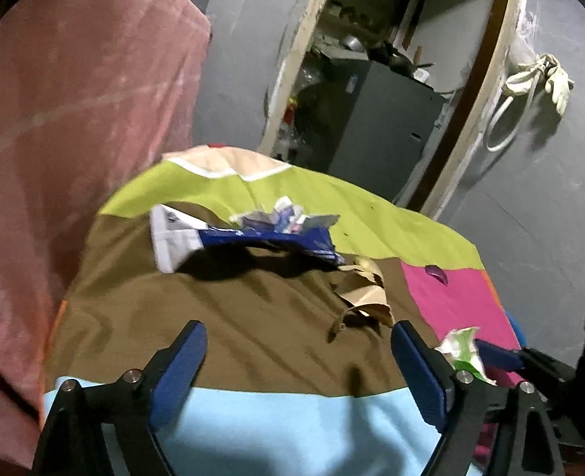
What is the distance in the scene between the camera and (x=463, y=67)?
86.6 cm

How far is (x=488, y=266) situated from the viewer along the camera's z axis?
739 mm

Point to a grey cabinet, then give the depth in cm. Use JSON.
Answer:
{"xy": [378, 125], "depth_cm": 104.4}

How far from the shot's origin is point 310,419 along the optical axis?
100 millimetres

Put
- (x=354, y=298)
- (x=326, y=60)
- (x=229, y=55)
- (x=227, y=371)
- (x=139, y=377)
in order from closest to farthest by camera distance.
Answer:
1. (x=139, y=377)
2. (x=227, y=371)
3. (x=354, y=298)
4. (x=229, y=55)
5. (x=326, y=60)

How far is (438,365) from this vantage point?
0.072 metres

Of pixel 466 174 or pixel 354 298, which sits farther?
pixel 466 174

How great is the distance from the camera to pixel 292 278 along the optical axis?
0.618 feet

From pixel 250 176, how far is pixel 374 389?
24.5 centimetres

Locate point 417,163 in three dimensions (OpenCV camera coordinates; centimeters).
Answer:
(66.3, -41.0, 120.1)

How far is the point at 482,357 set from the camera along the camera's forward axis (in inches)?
6.09

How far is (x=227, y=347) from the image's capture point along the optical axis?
12.2 cm

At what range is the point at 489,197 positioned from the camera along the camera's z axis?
2.496 ft

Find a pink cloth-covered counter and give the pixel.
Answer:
(48, 142)

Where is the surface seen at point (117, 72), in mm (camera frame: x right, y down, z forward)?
(-157, -152, 149)

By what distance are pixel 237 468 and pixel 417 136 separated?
4.521 ft

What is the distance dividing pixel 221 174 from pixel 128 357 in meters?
0.197

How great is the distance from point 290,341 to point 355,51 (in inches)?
80.15

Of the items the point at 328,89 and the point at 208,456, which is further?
the point at 328,89
